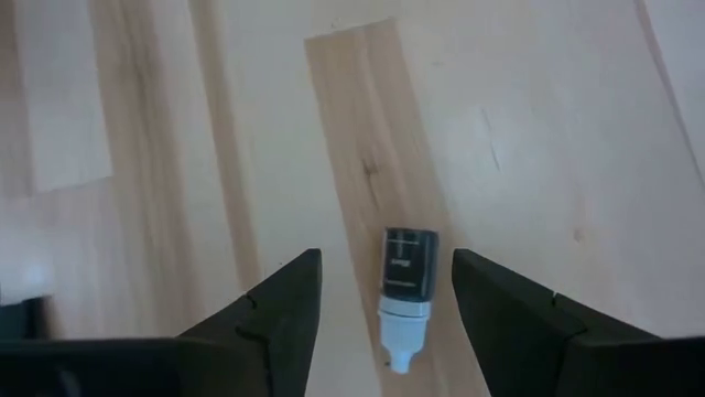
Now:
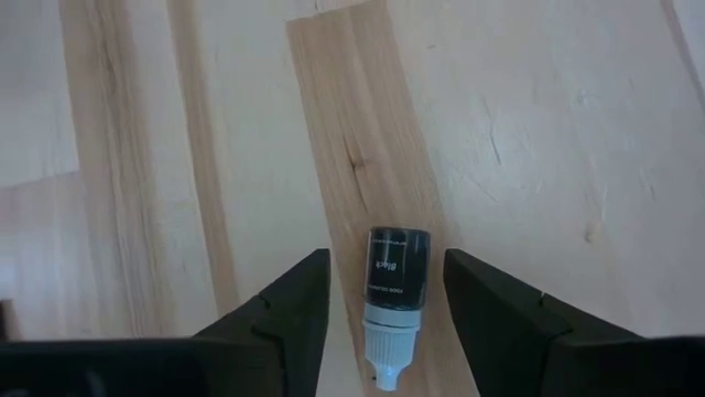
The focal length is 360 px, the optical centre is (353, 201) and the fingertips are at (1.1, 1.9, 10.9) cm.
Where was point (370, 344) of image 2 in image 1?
[385, 332]
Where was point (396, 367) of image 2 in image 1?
[408, 352]
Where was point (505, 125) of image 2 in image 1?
[502, 135]
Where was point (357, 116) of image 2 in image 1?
[370, 127]
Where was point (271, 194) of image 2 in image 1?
[292, 198]
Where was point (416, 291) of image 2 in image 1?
[427, 285]
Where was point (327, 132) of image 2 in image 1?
[343, 142]
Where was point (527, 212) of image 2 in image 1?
[523, 213]
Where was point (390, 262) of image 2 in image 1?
[404, 260]
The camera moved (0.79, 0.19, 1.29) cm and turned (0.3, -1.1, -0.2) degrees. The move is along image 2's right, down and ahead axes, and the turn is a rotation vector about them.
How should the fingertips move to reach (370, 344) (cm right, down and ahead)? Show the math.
Match in image 1: (385, 332)
Lens distortion: small
Without the rotation = (385, 332) rotated by (-0.3, 1.1, 0.2) degrees = (392, 335)
Parallax in x = 392 - 370 = 22 px
Pixels from centre = 392 - 353 = 39 px
Depth = (focal length * move right - pixels from centre * move ahead) / parallax = (360 * 0.79 - 39 * 1.29) / 22 = (284.4 - 50.31) / 22 = 234.09 / 22 = 10.6 cm
Right of the camera = (x - centre x) * depth / focal length = (370 - 353) * 10.6 / 360 = 0.5 cm
Down from the camera = (y - centre y) * depth / focal length = (344 - 201) * 10.6 / 360 = 4.2 cm
Offset = (right, down, depth) - fingertips = (0.5, 4.2, 10.6) - (1.1, 1.9, 10.9) = (-0.6, 2.3, -0.3) cm
Between the fingers? no
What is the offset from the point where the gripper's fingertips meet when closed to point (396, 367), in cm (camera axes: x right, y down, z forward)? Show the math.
Match in image 1: (408, 352)
Lens distortion: small
Without the rotation = (408, 352) rotated by (-0.3, 1.1, 0.2) degrees = (415, 355)
Parallax in x = 415 - 396 = 19 px
Pixels from centre = 415 - 353 = 62 px
Depth = (focal length * move right - pixels from centre * move ahead) / parallax = (360 * 0.79 - 62 * 1.29) / 19 = (284.4 - 79.98) / 19 = 204.42 / 19 = 10.8 cm
Right of the camera = (x - centre x) * depth / focal length = (396 - 353) * 10.8 / 360 = 1.3 cm
Down from the camera = (y - centre y) * depth / focal length = (367 - 201) * 10.8 / 360 = 5.0 cm
Offset = (right, down, depth) - fingertips = (1.3, 5.0, 10.8) - (1.1, 1.9, 10.9) = (0.2, 3.1, -0.1) cm
Between the fingers? no
